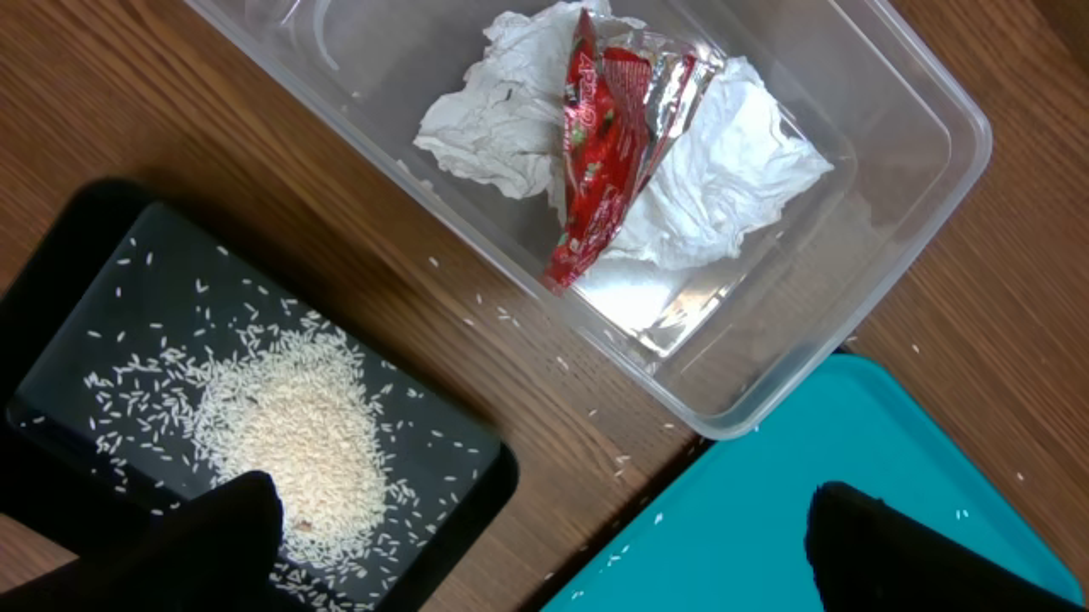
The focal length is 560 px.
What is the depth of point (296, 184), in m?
0.31
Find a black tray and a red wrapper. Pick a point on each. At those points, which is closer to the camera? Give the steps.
Black tray: pixel (114, 226), depth ~ 30.3 cm
Red wrapper: pixel (640, 75), depth ~ 24.1 cm
Compare the depths: 24.1 < 30.3
Closer to the camera: red wrapper
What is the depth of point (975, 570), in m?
0.06
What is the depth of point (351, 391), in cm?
33.0
